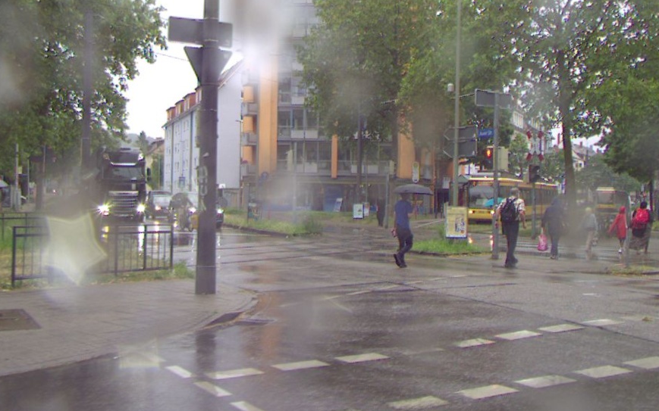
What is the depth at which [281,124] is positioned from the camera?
207ft

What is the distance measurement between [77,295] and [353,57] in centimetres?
3808

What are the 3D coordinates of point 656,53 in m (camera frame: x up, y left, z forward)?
(6.22, -13.64, 33.23)

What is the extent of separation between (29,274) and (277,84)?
2050 inches

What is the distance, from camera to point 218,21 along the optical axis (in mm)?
11988

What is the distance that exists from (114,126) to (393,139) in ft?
92.9

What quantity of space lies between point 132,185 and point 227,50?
28.6 metres

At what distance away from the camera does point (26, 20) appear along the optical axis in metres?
23.8

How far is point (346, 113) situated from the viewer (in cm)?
5282

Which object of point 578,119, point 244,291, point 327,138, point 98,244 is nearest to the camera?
point 244,291

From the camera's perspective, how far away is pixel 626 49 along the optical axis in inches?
1381

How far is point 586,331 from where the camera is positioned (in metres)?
8.21

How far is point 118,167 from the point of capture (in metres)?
41.0

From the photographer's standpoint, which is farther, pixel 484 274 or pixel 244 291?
pixel 484 274

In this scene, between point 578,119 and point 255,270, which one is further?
point 255,270

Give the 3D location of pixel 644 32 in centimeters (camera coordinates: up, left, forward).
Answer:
(709, -1319, 3321)

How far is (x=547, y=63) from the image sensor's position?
37.8 m

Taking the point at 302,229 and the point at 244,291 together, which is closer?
the point at 244,291

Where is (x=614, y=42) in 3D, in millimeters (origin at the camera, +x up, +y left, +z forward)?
(7266, -12964, 35942)

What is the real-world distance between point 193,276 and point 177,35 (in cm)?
371

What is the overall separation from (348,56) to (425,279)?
40493 millimetres

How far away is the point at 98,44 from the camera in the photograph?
2831 centimetres

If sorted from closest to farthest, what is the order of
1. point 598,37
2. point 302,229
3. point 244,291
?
point 244,291 → point 302,229 → point 598,37
